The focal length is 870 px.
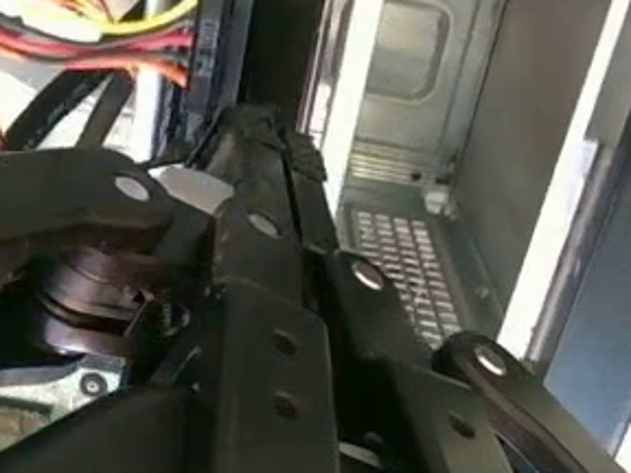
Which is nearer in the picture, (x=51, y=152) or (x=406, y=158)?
(x=51, y=152)

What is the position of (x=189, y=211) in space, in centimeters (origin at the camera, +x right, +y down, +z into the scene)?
(-1.8, -0.4, 12.1)

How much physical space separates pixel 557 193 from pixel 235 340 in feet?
0.29

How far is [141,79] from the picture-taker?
16.9cm

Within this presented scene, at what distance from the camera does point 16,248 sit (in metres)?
0.09

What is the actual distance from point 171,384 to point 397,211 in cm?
23.5

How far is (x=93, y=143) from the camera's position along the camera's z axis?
0.28m

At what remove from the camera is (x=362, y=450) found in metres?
0.10

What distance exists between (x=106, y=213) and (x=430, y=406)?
0.143ft

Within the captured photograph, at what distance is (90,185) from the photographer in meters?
0.11

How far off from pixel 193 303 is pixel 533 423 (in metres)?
0.04

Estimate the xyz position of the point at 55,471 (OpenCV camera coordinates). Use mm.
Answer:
(-21, 19, 70)

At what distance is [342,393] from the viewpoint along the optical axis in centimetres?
11.0

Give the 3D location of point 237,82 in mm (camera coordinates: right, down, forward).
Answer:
(-15, -29, 163)

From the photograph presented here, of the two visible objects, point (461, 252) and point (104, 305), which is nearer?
point (104, 305)

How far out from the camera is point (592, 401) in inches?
6.69

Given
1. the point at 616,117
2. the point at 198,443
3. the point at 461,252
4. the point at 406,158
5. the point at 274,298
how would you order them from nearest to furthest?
the point at 198,443
the point at 274,298
the point at 616,117
the point at 461,252
the point at 406,158

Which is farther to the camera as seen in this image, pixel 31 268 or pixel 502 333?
pixel 502 333

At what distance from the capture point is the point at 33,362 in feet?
0.34

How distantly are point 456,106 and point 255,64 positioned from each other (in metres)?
0.17

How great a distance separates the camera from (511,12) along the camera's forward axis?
11.40 inches

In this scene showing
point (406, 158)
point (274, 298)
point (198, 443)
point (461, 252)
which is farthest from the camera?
point (406, 158)

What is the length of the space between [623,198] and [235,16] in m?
0.07
